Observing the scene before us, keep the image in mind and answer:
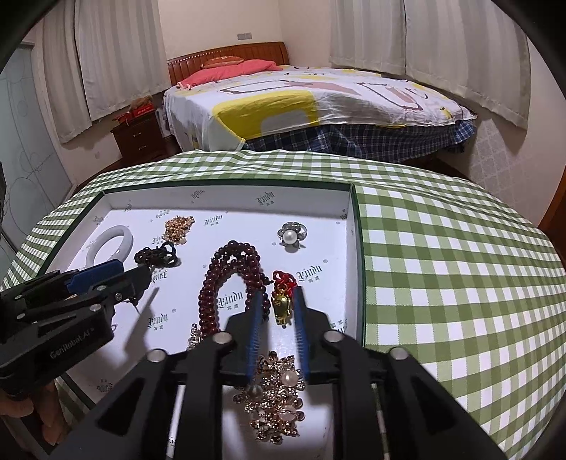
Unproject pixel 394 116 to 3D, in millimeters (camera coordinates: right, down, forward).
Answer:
(355, -379, 497)

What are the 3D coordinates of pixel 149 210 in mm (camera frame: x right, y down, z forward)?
(-157, -40, 234)

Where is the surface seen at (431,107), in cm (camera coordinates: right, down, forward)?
(66.1, -57.6, 60.5)

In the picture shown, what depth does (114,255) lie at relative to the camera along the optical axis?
7.19 inches

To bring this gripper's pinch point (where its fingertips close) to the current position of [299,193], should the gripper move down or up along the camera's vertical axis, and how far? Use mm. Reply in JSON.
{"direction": "up", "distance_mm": 79}

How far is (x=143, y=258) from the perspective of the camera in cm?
16.9

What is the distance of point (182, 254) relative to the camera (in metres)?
0.179

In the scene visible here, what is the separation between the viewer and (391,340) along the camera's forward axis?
0.114 m

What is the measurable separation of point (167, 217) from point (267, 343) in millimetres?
175

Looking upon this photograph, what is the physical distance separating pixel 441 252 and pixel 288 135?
0.367 metres

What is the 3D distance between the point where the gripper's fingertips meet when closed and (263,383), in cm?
5.0

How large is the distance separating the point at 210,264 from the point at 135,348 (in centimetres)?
8.9

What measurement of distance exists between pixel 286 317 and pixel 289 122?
0.391m

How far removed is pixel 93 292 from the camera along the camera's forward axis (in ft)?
0.286

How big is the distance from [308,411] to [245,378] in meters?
0.061

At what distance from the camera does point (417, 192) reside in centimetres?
21.3

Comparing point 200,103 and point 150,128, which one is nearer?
point 200,103

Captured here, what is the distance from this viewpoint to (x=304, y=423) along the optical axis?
8.7 centimetres

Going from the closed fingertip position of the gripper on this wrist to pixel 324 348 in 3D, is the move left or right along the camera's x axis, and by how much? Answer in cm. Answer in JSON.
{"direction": "right", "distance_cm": 1.7}

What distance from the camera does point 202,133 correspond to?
1.295 feet

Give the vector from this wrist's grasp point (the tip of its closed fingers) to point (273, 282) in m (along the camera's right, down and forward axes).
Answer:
(-0.003, -0.009, 0.023)

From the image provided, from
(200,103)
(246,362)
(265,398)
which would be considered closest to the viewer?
(246,362)

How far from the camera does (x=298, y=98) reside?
0.369m

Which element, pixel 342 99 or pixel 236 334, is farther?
pixel 342 99

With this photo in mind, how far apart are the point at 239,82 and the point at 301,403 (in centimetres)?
91.3

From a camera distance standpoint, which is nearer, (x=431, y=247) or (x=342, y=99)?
(x=431, y=247)

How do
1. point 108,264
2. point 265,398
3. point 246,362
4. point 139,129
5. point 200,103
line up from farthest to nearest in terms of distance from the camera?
point 139,129
point 200,103
point 108,264
point 265,398
point 246,362
